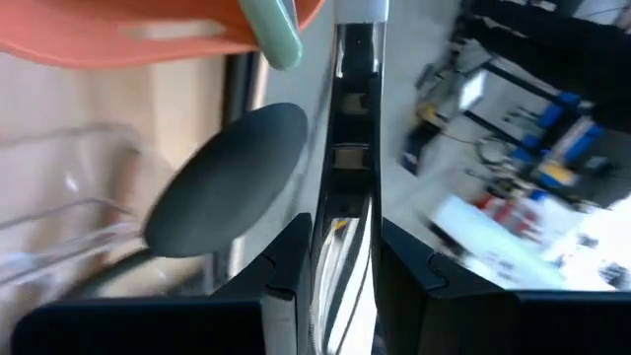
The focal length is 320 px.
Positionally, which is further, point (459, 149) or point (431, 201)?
point (431, 201)

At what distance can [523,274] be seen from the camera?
4.96 metres

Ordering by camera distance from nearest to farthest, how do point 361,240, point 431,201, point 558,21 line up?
1. point 361,240
2. point 558,21
3. point 431,201

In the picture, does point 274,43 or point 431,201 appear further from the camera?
point 431,201

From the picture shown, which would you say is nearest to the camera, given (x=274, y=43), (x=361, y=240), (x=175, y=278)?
(x=361, y=240)

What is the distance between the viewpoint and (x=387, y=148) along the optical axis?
292.3cm

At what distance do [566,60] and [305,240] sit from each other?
2352 millimetres

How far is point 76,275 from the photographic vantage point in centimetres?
27.4

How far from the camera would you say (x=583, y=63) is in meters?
1.74

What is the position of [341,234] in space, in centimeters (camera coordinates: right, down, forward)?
(0.9, 1.8, 10.0)

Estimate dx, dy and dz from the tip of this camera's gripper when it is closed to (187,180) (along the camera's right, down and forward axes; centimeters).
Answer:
(-6.3, -1.7, 2.6)

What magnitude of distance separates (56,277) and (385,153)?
285.8cm

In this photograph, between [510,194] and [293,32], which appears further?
[510,194]

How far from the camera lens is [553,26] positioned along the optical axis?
1855 mm

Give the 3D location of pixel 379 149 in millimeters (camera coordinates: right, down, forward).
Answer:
(20, -9, 98)

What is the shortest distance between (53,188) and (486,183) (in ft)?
19.44

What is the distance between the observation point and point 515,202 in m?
5.20

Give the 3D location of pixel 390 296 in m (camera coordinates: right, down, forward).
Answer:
(0.020, 0.030, 0.082)

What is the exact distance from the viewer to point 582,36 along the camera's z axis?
1.75 metres

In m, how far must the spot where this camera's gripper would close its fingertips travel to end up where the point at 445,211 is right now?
6.06

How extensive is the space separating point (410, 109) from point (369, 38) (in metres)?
2.82

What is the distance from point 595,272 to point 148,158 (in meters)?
5.99

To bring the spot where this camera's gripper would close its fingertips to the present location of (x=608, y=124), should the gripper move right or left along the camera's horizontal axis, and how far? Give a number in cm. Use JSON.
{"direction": "right", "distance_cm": 160.6}

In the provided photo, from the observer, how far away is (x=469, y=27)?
7.496ft

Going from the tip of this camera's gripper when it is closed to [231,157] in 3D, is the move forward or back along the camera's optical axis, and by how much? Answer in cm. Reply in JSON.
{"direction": "forward", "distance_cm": 2.7}

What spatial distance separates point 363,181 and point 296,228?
2.5cm

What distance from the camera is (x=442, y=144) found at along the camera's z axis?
10.814 ft
